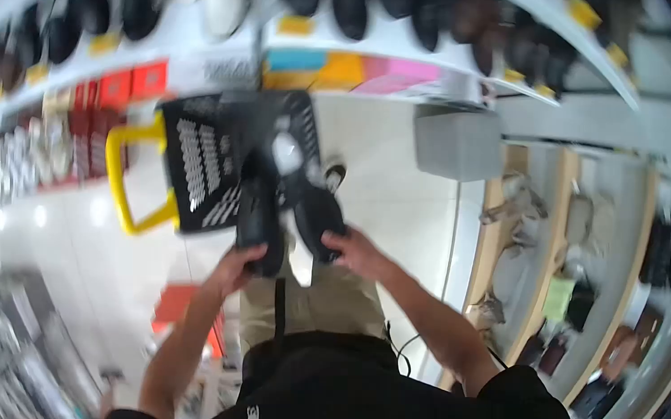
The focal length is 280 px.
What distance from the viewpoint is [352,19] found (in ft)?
1.68

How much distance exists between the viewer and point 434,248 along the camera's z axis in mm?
1645

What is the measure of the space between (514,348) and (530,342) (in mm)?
126

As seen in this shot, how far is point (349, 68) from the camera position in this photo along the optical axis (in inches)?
38.33

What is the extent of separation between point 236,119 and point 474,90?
3.685 ft

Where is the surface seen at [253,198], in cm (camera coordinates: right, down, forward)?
(-16.1, -2.3, 52.6)

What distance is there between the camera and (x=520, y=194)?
1.25m

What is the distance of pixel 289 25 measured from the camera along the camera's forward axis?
0.48 meters

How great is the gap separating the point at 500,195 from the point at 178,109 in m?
1.48

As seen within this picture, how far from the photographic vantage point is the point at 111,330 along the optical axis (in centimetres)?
112.4

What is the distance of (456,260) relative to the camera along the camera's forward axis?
1.57m

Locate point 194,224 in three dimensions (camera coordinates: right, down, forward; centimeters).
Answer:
(-41.1, 4.4, 72.6)

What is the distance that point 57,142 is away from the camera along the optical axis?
0.54 metres

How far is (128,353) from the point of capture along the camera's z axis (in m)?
1.16

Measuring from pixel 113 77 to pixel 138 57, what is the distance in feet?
0.46

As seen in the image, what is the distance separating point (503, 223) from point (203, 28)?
5.112ft

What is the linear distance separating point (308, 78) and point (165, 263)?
44.77 inches

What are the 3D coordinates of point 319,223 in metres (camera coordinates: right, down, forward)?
(-0.030, 0.028, 0.529)
